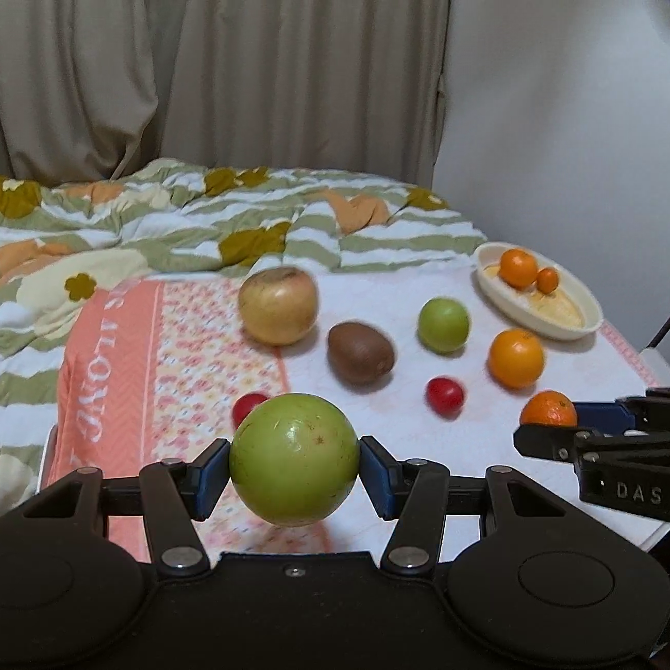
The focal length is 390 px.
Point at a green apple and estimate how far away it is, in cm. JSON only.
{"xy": [294, 452], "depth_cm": 12.4}
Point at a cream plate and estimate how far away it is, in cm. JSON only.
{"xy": [512, 301], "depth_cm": 37.9}
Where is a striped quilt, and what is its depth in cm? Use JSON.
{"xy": [13, 259], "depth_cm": 69.1}
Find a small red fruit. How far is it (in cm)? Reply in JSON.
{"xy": [446, 394], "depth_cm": 29.1}
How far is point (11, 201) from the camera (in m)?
0.75
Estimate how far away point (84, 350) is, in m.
0.30
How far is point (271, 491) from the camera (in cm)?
12.4
